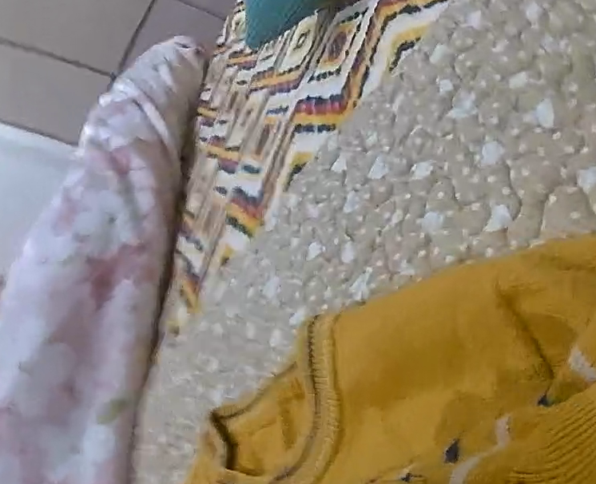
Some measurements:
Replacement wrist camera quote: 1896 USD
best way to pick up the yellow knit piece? Pinch a fold gently, avoid snagging the knit
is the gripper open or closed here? Can't tell, no gripper fingers are clearly visible in the frame.
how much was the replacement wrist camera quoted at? It was quoted at 1896 USD.
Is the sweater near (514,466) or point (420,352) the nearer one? Should be the sweater near (514,466).
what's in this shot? A mustard-yellow knit garment lies on a beige quilted cover with white spots, next to a pink and white floral fabric and a colorful geometric-patterned cloth, with a bit of tiled surface in the top left corner.
